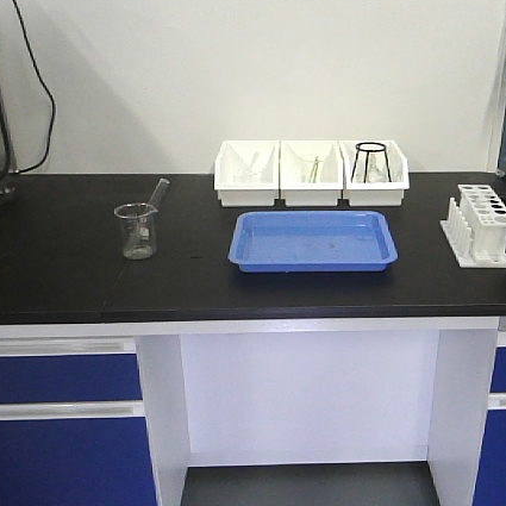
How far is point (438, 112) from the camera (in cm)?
161.8
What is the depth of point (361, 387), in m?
1.559
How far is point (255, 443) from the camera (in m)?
1.628
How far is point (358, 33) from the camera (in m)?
1.542
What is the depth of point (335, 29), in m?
1.528
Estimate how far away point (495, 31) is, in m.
1.560
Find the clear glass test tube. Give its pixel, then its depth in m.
(145, 231), 1.210 m
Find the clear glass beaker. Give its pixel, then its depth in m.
(139, 239), 1.216 m
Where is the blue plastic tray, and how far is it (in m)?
(261, 241), 1.283 m
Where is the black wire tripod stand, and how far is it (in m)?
(367, 148), 1.588 m
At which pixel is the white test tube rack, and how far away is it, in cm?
(475, 227), 116.6 cm
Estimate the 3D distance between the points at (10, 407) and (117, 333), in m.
0.282
